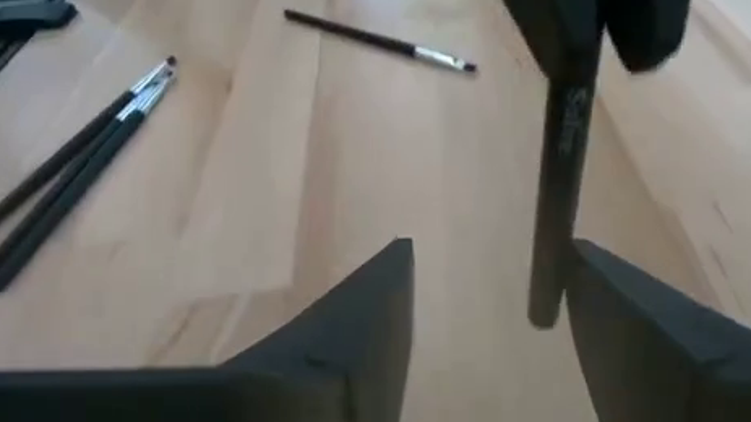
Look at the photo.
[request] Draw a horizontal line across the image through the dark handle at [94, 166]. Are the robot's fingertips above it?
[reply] No.
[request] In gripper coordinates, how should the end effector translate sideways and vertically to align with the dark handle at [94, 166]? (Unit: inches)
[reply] Left: 6.8 inches and down: 1.0 inches.
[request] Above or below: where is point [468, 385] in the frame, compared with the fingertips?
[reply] Below.
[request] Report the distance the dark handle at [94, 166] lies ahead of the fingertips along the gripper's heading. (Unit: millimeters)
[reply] 130 millimeters.
